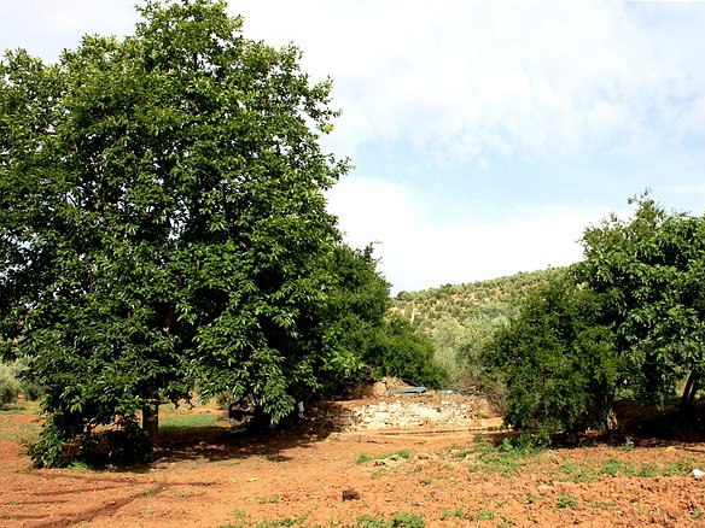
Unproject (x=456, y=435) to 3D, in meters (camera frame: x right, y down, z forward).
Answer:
(3.88, 6.40, 20.41)

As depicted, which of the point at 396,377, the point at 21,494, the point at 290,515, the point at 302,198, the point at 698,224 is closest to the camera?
the point at 290,515

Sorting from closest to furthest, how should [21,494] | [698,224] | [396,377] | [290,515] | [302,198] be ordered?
1. [290,515]
2. [21,494]
3. [698,224]
4. [302,198]
5. [396,377]

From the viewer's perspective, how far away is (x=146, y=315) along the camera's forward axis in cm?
1368

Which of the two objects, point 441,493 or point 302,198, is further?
point 302,198

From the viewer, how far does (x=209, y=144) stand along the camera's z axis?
14.1 metres

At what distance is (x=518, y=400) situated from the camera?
13.5 meters

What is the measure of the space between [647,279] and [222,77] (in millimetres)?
12894

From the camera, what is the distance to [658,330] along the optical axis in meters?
12.4

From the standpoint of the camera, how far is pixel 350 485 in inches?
449

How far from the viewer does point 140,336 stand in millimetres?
14134

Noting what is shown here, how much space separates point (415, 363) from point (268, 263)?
53.0 feet

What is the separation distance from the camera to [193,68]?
1621 cm

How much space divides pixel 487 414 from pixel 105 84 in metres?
18.8

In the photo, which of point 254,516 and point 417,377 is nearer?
point 254,516

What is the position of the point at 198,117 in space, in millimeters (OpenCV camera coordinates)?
(-4061, -3872, 14665)

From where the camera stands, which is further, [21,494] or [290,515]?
[21,494]

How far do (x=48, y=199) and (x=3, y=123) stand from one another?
9.34 ft

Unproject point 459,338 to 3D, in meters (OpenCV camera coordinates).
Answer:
(7.61, 5.29, 39.08)

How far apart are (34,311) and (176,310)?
3368 millimetres

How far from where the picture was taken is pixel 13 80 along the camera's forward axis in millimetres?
15259

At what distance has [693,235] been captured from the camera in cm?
1319

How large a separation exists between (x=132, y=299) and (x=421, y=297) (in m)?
54.0
